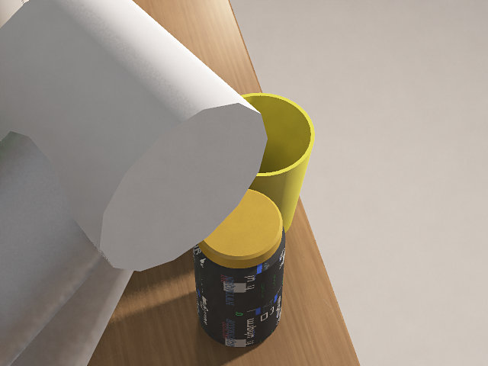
Operator: farther from camera: point (203, 140) than the jar seen at (242, 274)?
Robot: no
Operator: Can you tell how far point (294, 107) is from the camera?
Robot: 77.9 centimetres.
Operator: Which is the far one, point (185, 255) or point (329, 243)?
Robot: Point (329, 243) sits farther back.
Operator: camera to point (443, 202) distance pls
Robot: 169.5 centimetres.
Operator: Which one is less deep in the scene, point (162, 129) or point (289, 67)?
Robot: Point (162, 129) is closer.
